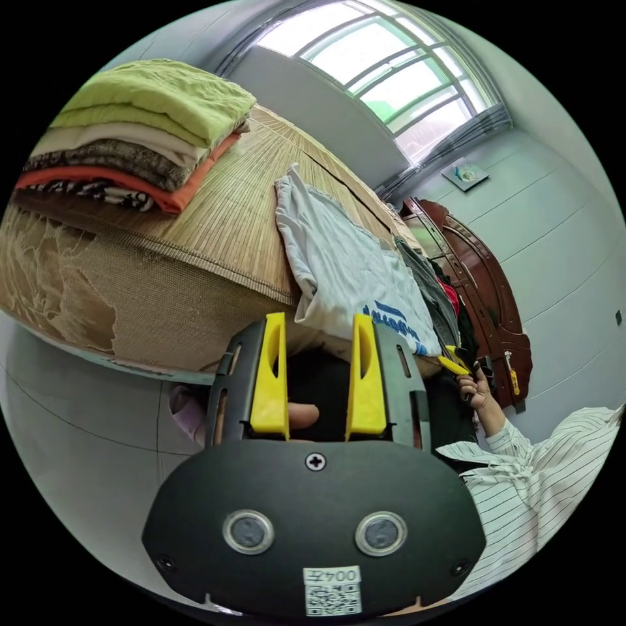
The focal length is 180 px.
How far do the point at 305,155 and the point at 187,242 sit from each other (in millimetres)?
967

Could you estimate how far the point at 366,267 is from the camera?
1.626 ft

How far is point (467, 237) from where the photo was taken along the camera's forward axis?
1727 mm

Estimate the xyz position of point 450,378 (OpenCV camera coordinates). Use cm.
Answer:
(66.5, 28.8, 73.4)

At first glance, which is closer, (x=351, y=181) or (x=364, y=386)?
(x=364, y=386)

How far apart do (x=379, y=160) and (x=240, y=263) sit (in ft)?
11.05

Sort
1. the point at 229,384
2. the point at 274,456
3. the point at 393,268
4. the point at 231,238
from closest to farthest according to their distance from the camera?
the point at 274,456 < the point at 229,384 < the point at 231,238 < the point at 393,268

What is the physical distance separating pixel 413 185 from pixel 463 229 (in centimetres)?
138.4

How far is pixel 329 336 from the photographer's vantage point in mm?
289

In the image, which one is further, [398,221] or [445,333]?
[398,221]

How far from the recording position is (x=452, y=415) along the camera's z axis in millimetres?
558

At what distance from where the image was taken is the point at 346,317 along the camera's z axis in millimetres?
283

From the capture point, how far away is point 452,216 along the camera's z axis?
6.292ft

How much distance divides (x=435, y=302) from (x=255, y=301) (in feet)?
3.19

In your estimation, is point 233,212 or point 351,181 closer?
point 233,212

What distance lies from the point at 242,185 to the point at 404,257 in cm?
102.1

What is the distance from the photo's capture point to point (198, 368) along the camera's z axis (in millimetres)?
272

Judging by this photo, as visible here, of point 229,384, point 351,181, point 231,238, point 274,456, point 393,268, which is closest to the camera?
point 274,456

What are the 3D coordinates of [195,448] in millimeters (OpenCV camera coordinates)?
(-525, 571, 591)

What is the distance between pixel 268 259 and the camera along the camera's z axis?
25.1cm

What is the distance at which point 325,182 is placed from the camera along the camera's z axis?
2.282ft

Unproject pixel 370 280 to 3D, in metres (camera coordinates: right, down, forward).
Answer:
(0.142, -0.100, 0.449)

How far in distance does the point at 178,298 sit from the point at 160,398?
784 mm
